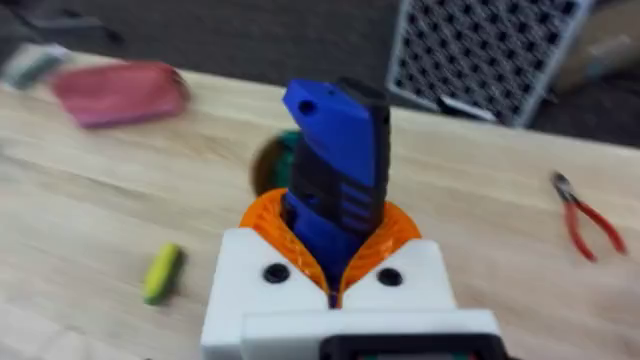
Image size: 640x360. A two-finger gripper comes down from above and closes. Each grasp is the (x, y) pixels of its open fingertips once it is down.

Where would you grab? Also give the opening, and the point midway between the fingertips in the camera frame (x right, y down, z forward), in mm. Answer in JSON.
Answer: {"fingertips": [[144, 274], [187, 273]], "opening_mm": 68, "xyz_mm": [-242, 152, 557]}

